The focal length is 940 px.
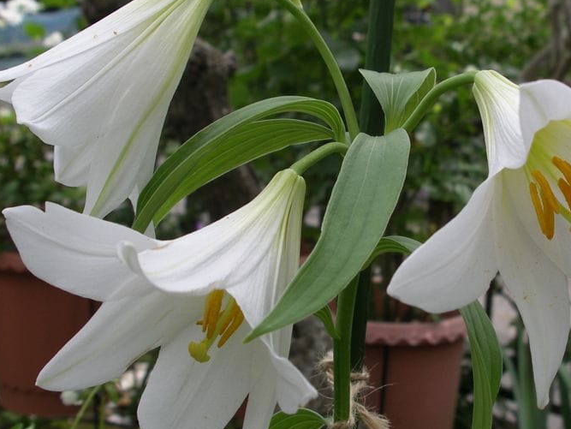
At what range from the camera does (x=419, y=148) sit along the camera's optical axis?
2.71m

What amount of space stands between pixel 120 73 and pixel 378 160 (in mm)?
232

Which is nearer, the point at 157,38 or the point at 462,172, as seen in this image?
the point at 157,38

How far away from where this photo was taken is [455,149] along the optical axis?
2878 millimetres

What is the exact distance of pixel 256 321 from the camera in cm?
68

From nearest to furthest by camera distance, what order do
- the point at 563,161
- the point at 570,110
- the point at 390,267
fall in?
1. the point at 570,110
2. the point at 563,161
3. the point at 390,267

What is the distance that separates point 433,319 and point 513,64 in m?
1.16

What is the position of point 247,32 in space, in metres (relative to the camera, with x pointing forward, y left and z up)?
(2.87, 0.11, 0.55)

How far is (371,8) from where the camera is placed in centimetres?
104

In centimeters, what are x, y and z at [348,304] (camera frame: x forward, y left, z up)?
(88, -6, -8)

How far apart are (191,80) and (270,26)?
0.51 m

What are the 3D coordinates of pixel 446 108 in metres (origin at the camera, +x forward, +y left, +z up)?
(2.73, -0.47, 0.31)

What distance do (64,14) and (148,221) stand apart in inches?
196

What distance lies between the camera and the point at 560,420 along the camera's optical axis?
10.8 feet

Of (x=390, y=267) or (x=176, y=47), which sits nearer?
(x=176, y=47)

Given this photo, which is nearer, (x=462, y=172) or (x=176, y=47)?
(x=176, y=47)

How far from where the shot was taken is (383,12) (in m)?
1.04

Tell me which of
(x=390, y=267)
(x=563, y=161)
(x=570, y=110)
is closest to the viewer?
(x=570, y=110)

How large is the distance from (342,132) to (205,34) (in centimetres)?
266

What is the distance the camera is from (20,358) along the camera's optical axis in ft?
9.37

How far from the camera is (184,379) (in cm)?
81

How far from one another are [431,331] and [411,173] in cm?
61

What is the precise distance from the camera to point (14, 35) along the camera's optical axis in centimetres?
480
